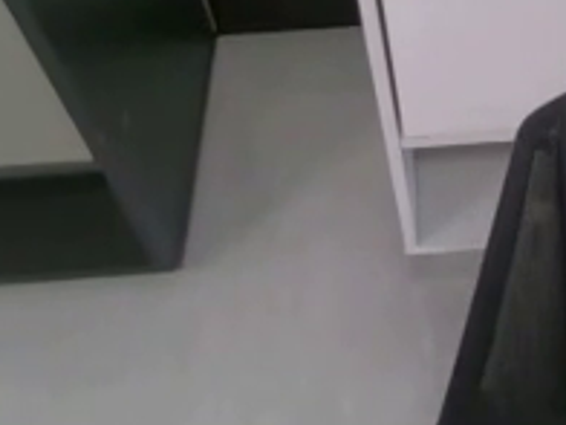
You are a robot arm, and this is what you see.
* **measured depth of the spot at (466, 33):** 20.4 in
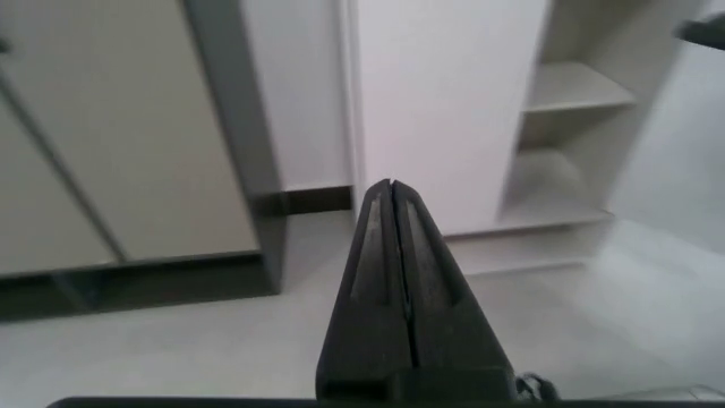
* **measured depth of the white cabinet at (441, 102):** 20.4 in
